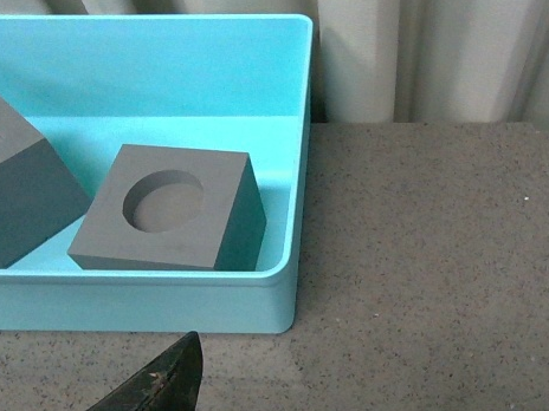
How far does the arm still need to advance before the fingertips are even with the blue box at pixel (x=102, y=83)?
35.9 cm
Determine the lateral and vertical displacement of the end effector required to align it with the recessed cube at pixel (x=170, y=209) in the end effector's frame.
12.1 cm left, 6.5 cm down
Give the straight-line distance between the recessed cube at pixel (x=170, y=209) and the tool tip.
23.9 cm
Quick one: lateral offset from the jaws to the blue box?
23.0 cm left
